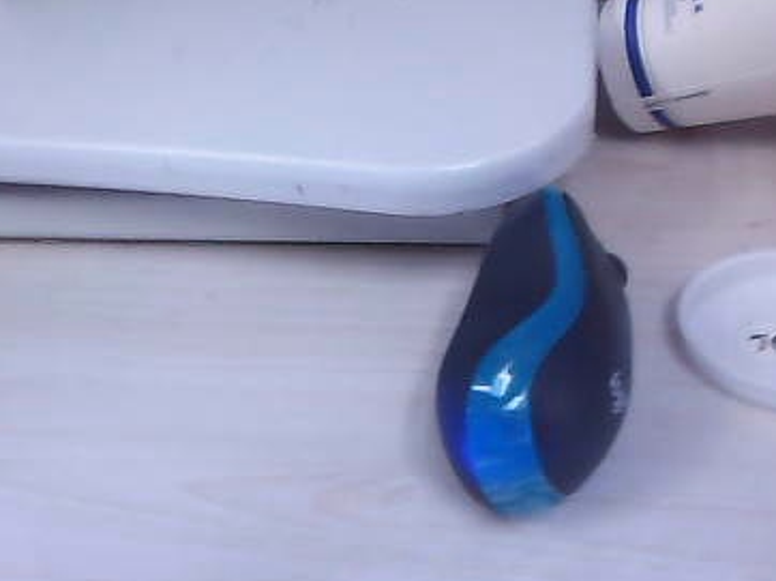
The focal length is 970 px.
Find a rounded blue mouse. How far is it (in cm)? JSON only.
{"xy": [536, 359], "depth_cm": 23.2}
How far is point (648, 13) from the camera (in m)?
0.35
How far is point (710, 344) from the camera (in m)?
0.29
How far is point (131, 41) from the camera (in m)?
0.38
